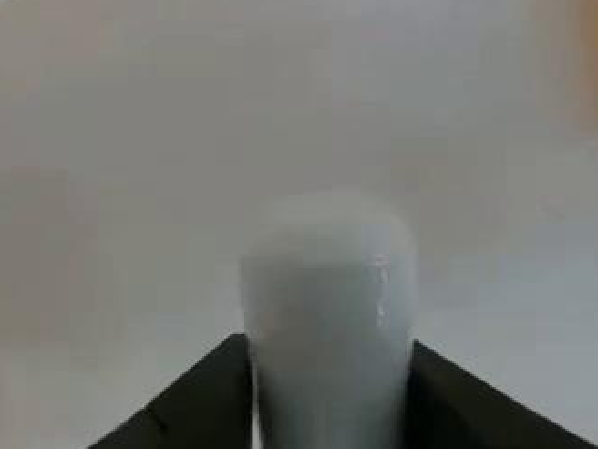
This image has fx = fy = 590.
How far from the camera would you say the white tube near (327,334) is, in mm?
89 millimetres
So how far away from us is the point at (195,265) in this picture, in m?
0.157 metres
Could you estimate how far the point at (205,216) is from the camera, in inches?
6.1 inches
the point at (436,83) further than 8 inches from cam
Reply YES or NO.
NO
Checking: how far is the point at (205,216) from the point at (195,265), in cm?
1.4 centimetres
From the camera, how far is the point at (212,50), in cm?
14.6 centimetres
